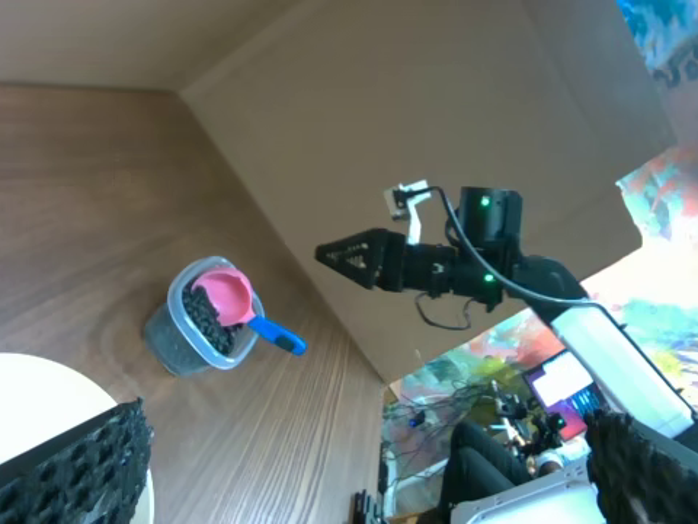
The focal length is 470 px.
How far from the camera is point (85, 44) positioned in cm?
60.6

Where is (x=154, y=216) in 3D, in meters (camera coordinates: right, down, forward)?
(-0.273, -0.065, 0.684)

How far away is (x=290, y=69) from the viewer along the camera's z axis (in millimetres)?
943

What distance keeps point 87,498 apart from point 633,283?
322.8cm

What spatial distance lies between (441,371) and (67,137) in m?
2.77

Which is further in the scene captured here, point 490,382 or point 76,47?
point 490,382

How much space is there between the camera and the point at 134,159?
28.08 inches

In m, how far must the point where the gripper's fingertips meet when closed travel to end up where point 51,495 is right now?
0.05

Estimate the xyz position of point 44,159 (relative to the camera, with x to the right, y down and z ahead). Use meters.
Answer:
(-0.347, -0.117, 0.558)

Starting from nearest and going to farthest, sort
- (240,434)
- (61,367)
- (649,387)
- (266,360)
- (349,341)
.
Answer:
(61,367)
(649,387)
(240,434)
(266,360)
(349,341)

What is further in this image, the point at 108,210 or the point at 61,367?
the point at 108,210

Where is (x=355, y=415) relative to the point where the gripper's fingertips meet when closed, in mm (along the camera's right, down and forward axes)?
(9, 259, 805)

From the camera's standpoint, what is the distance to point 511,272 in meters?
0.51

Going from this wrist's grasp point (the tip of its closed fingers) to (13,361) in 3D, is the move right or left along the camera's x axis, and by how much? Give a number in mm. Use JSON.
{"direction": "left", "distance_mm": 206}

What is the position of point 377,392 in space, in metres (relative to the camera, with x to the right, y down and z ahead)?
(0.065, 0.292, 1.056)

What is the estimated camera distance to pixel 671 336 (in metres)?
2.85

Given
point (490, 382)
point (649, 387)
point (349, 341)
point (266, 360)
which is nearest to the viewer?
point (649, 387)

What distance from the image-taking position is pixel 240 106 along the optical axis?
0.98m

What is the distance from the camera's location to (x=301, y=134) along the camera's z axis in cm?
98.6

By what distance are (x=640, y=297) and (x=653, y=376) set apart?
274.7 centimetres

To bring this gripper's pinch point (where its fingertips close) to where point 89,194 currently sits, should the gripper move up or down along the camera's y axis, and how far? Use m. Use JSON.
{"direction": "up", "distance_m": 0.116}

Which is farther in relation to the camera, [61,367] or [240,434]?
[240,434]

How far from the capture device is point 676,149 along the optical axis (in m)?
2.46

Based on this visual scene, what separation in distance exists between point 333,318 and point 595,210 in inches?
23.89

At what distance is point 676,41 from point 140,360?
286.7cm

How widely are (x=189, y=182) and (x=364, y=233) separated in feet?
1.41

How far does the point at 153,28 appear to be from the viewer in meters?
0.67
